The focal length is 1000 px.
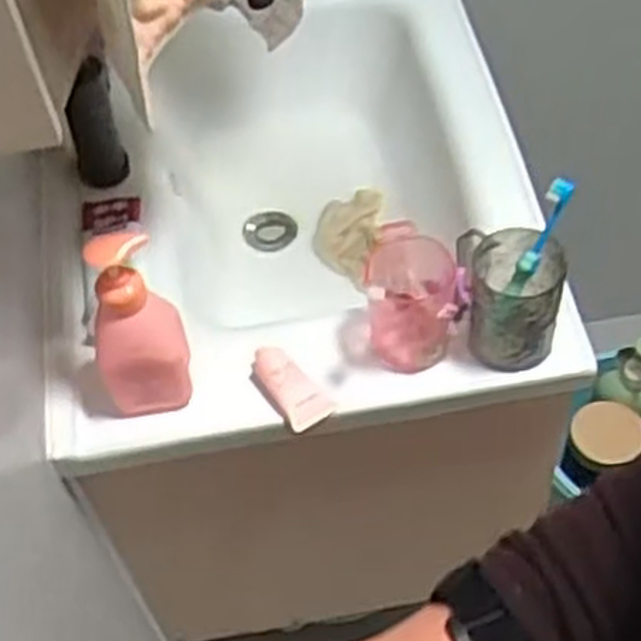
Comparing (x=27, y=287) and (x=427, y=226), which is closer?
(x=27, y=287)

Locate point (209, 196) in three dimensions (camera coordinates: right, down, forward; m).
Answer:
(-0.124, -0.135, 1.181)

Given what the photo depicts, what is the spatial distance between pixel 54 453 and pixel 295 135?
20.14 inches

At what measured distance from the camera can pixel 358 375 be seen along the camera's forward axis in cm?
83.7

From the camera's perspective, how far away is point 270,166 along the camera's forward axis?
118.8cm

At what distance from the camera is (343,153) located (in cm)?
120.2

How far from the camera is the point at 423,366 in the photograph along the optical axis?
845mm

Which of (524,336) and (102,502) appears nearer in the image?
(524,336)

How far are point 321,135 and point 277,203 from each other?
0.092 m

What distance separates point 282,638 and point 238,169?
0.547 meters

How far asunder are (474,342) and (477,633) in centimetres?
47.1

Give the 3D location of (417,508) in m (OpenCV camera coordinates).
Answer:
(0.107, 0.206, 1.081)

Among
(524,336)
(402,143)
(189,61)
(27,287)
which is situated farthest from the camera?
(402,143)

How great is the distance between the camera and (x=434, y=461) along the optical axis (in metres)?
1.049

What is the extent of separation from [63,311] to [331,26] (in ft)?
1.418

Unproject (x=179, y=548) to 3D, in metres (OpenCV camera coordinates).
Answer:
(-0.152, 0.244, 1.061)

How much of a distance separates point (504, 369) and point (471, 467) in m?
0.245

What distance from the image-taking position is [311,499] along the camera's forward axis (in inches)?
41.41

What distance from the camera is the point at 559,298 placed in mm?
796

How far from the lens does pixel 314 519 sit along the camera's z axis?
1.070 meters

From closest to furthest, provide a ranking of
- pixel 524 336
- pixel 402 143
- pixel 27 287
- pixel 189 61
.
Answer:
pixel 524 336 → pixel 27 287 → pixel 189 61 → pixel 402 143

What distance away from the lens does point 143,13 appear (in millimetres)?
722
